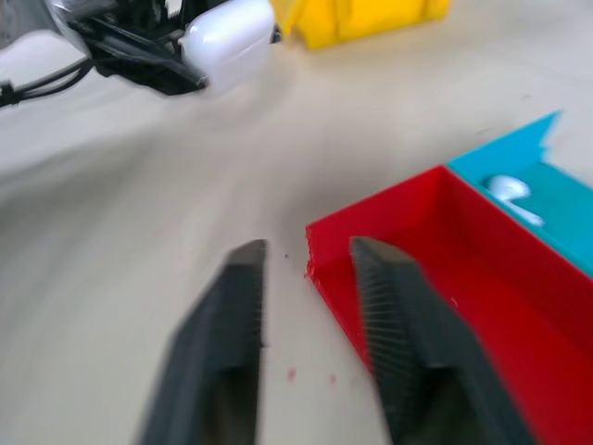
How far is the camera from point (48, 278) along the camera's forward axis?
0.22m

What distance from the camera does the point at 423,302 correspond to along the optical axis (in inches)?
2.60

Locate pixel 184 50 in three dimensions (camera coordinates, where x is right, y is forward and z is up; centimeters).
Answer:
(-5.1, 17.2, 8.2)

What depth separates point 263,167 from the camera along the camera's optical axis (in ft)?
0.83

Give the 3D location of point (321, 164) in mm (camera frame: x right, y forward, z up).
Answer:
(21, 248, 39)

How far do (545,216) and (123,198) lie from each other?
0.861 feet

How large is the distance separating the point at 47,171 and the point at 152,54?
0.581 ft

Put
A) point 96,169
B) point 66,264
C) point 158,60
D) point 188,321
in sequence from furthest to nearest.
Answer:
point 96,169 > point 66,264 > point 158,60 > point 188,321

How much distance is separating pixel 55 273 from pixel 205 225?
97 millimetres

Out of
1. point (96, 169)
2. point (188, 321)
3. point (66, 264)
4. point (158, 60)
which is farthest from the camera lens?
point (96, 169)

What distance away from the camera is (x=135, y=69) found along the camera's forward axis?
187 millimetres

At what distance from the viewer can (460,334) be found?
0.199ft

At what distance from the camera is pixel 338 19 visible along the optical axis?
0.34 m

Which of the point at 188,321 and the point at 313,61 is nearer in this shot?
the point at 188,321

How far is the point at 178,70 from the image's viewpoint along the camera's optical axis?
0.18m

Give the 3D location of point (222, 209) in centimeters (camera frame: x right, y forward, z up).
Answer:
(-4.4, 23.3, 0.8)

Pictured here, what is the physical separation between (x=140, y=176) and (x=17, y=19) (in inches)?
4.42

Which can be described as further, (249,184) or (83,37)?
(249,184)

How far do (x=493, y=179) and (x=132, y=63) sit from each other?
0.20 meters

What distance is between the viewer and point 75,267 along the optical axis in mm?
223

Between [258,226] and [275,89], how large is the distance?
158 mm

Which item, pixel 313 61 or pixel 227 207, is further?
pixel 313 61

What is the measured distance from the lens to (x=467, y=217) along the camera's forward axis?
0.18 metres
